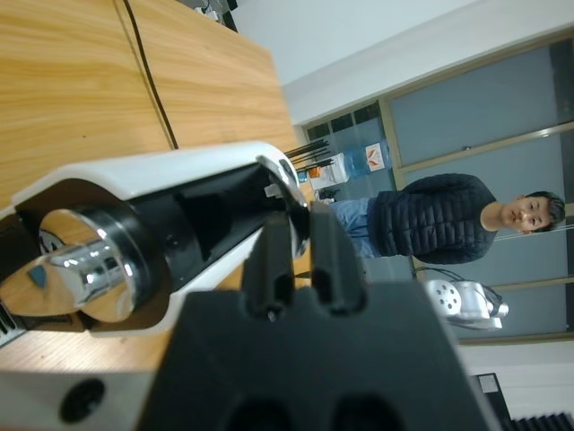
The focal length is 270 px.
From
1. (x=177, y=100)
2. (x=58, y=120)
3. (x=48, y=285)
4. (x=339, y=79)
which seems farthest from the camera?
(x=339, y=79)

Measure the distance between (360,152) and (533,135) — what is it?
3.787 feet

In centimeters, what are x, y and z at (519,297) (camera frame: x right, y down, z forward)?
(192.9, 55.2, 224.5)

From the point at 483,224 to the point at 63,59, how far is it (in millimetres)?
1366

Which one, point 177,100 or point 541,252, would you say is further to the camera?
point 541,252

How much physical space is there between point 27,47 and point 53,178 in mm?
254

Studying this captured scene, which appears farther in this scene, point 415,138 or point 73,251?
point 415,138

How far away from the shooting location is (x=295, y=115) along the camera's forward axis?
2155mm

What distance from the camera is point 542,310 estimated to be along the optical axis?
2210 millimetres

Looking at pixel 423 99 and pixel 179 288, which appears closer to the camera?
pixel 179 288

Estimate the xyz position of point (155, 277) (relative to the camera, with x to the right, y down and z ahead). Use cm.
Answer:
(-7.0, 2.3, 13.6)

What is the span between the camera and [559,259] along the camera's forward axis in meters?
2.016

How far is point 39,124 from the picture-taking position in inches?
10.36

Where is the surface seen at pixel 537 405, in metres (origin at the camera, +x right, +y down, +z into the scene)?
(1.904, 1.343, 1.993)

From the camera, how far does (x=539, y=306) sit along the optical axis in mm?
2211

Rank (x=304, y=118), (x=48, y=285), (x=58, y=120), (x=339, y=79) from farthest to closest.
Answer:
(x=304, y=118) > (x=339, y=79) > (x=58, y=120) > (x=48, y=285)

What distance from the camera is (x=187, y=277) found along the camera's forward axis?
0.141 meters

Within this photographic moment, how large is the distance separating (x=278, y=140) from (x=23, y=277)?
74.2 cm

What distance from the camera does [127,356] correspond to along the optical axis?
11.99 inches

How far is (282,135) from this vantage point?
0.832 meters

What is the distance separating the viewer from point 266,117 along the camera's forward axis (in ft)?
2.449

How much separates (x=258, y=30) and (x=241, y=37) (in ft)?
5.599

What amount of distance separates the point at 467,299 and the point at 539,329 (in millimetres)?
2697
